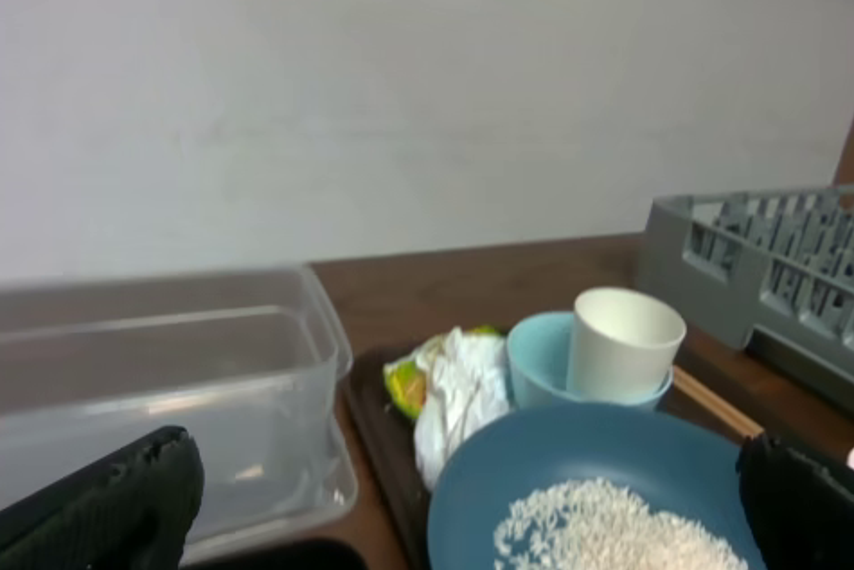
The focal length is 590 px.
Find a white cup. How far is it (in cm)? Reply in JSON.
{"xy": [628, 326], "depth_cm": 42.6}
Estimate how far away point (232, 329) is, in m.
0.378
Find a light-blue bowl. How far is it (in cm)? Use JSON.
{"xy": [534, 342], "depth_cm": 46.4}
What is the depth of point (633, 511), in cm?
34.6
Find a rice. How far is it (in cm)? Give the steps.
Pixel: (583, 525)
Edges: (497, 527), (702, 527)
Apparent size = 702 − 497 = 205 px
True size ≈ 12.0 cm
Distance from the camera = focal length × true size ÷ apparent size = 590 × 12.0 ÷ 205 = 34.5 cm
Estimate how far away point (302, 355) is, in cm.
36.8
